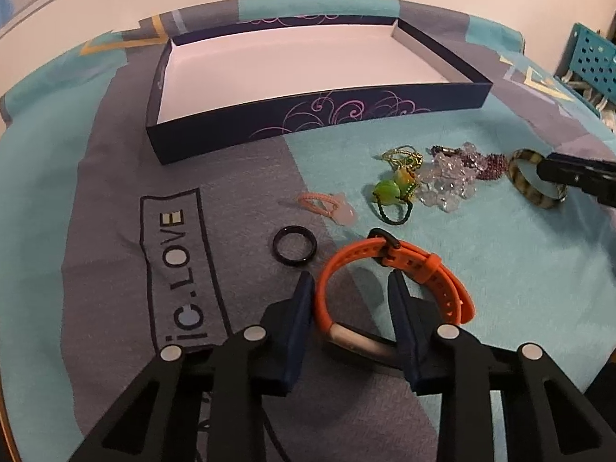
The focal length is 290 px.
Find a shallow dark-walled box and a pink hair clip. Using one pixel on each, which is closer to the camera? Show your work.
Shallow dark-walled box: pixel (253, 80), depth ≈ 22.7 cm
Pink hair clip: pixel (335, 206), depth ≈ 15.6 cm
Comparison: 15.6 < 22.7
Closer to the camera: pink hair clip
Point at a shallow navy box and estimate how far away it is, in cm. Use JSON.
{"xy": [209, 130], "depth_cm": 15.9}
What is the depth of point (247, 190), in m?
0.158
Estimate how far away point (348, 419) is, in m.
0.093
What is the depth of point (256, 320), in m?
0.115
